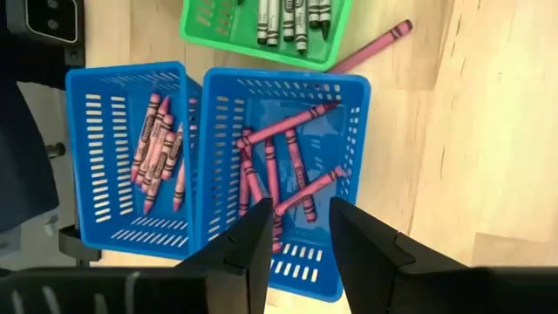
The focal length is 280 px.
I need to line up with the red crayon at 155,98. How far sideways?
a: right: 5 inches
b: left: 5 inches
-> b: left: 5 inches
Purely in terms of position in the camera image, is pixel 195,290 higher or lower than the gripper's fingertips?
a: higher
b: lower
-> b: lower
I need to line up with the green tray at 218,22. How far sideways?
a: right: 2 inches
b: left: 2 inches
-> b: left: 2 inches
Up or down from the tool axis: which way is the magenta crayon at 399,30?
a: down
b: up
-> b: up
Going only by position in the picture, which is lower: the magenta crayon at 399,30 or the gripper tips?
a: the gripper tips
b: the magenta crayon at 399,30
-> a: the gripper tips
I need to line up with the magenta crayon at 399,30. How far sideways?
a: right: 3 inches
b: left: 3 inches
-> a: right: 3 inches
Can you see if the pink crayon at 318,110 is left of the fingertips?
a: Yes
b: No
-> b: No
